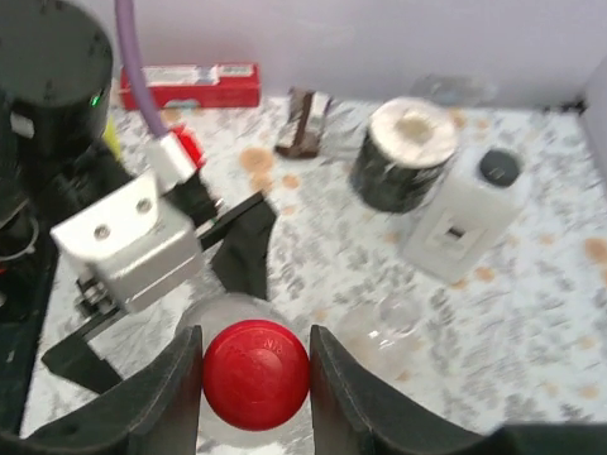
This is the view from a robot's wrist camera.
In the picture, is the bottle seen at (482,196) further left or further right than the red cap seen at (257,363)? Return JSON. Answer: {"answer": "right"}
On screen, must the red cap seen at (257,363) move down or up to reach the bottle? Return JSON. Answer: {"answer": "up"}
Would a robot that picked up the red cap seen at (257,363) and carried it to the bottle need to move it farther from the camera or closer to the camera? Return JSON. Answer: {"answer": "farther"}
Compared with 0.05 m, is the bottle narrower? Return JSON. Answer: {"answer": false}
